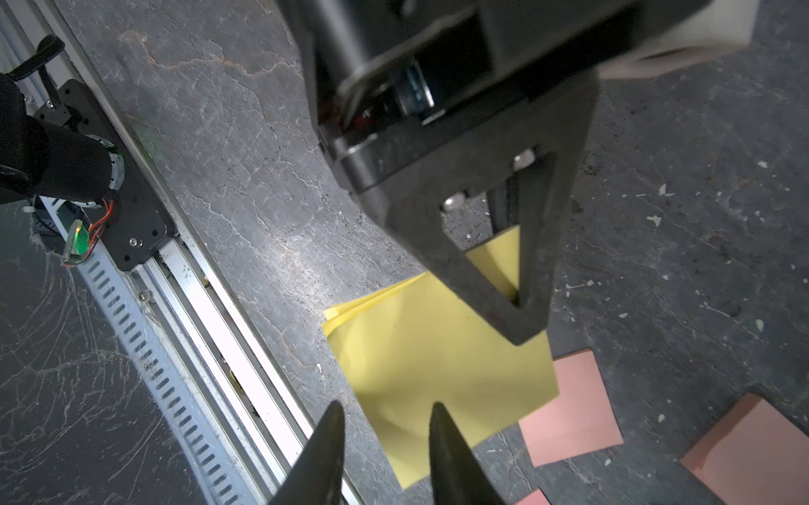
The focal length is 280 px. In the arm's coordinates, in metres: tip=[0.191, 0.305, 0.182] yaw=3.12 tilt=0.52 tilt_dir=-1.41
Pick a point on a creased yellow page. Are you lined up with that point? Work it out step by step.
Creased yellow page: at (419, 353)
Where the gripper would land: (393, 403)
Gap right in the picture ≈ 0.010 m
Gap up in the picture ≈ 0.017 m
Picture right, in the arm's axes = (cos(yaw), sin(yaw)) = (cos(3.12), sin(3.12)) = (-1.000, 0.022)
Picture up, in the arm's axes = (-sin(yaw), cos(yaw)) = (-0.022, -1.000)
Move = gap right · picture right + gap up · picture up = 0.010 · (-1.000, 0.022) + 0.017 · (-0.022, -1.000) = (-0.010, -0.017) m
Target = tip + move = (0.191, 0.305) + (-0.010, -0.017) = (0.181, 0.288) m
Length of the move = √((-0.010)² + (-0.017)²) = 0.01972 m
Lined up (within 0.02 m)? 0.01972 < 0.02, so yes
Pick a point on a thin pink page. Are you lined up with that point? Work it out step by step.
Thin pink page: at (571, 428)
Where the gripper would land: (393, 403)
Gap right in the picture ≈ 0.142 m
Gap up in the picture ≈ -0.083 m
Picture right, in the arm's axes = (cos(yaw), sin(yaw)) = (cos(3.12), sin(3.12)) = (-1.000, 0.022)
Picture up, in the arm's axes = (-sin(yaw), cos(yaw)) = (-0.022, -1.000)
Move = gap right · picture right + gap up · picture up = 0.142 · (-1.000, 0.022) + (-0.083) · (-0.022, -1.000) = (-0.140, 0.086) m
Target = tip + move = (0.191, 0.305) + (-0.140, 0.086) = (0.051, 0.391) m
Length of the move = √((-0.140)² + 0.086²) = 0.164 m
Lined up (within 0.02 m)? 0.164 ≥ 0.02, so no
